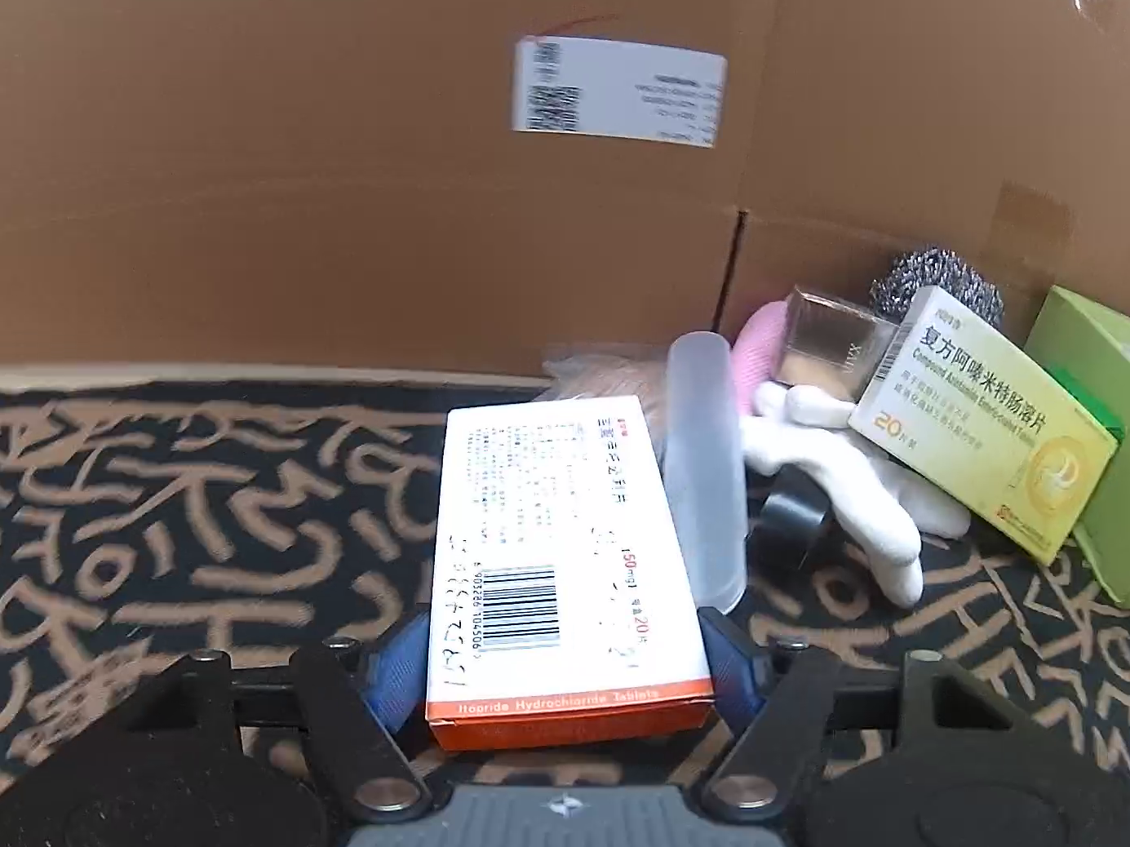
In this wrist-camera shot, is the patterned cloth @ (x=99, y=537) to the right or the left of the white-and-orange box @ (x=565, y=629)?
left
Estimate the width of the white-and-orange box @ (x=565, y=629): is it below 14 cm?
yep
